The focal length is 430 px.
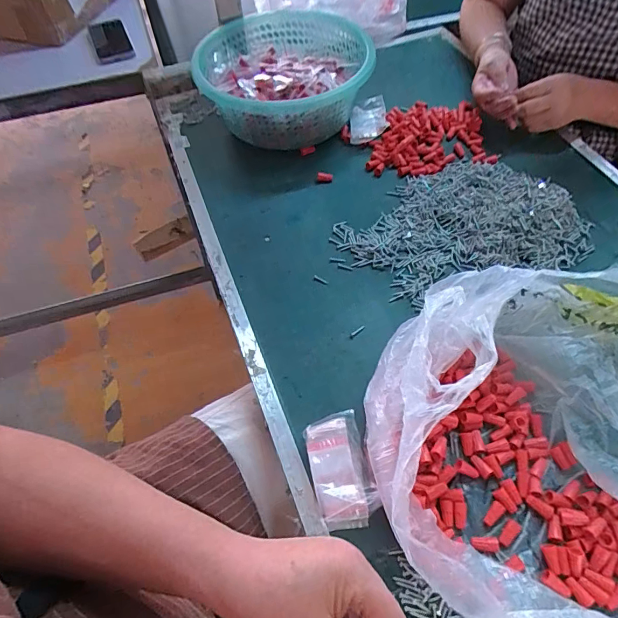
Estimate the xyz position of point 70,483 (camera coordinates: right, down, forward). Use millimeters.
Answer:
(-157, 115, 282)

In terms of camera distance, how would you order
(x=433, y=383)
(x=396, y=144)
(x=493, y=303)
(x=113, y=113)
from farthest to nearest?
(x=113, y=113) > (x=396, y=144) > (x=493, y=303) > (x=433, y=383)

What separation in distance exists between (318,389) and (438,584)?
214 mm

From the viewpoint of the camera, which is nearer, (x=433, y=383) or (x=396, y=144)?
(x=433, y=383)

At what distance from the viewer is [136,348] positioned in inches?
51.83

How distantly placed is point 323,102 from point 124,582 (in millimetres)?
595

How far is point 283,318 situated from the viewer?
0.529 metres

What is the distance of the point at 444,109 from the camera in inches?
28.56

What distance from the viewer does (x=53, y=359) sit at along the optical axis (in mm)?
1329

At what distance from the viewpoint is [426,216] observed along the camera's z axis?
0.599m

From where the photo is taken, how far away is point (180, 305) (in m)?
1.467

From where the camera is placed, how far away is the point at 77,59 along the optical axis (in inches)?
33.56

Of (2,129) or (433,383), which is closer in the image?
(433,383)

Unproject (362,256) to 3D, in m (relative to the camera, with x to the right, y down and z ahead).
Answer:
(0.071, -0.070, 0.568)

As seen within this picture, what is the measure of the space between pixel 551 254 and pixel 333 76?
0.432 meters

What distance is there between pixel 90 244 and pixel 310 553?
1606 millimetres

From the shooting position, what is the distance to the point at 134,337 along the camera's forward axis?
1.414 metres

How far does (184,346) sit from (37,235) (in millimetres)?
786

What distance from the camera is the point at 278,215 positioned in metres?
0.624

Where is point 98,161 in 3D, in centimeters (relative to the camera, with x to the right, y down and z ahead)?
(-88.5, -62.0, 181.2)

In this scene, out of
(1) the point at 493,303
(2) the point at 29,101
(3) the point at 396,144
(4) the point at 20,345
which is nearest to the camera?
(1) the point at 493,303

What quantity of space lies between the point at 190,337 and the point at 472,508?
117.3cm

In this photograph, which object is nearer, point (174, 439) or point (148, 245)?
point (174, 439)
